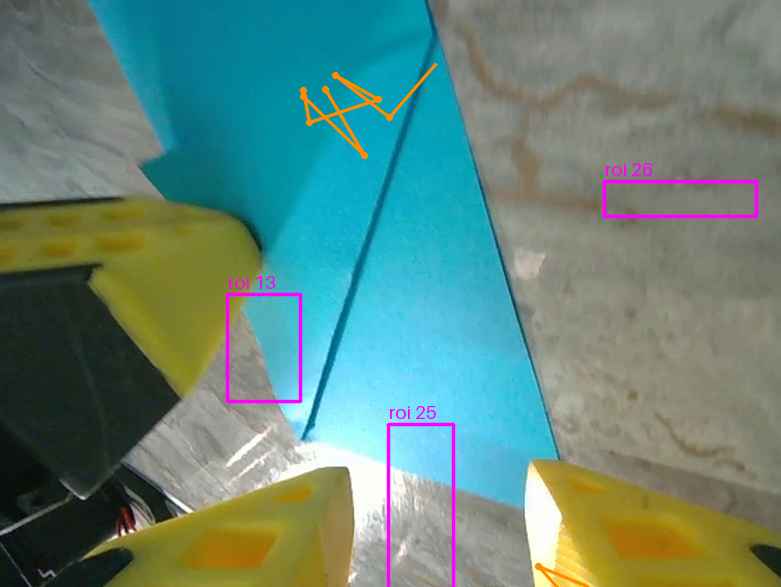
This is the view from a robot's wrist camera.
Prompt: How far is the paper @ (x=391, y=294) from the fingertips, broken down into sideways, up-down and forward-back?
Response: 0.010 metres to the left / 0.020 metres up / 0.035 metres forward.

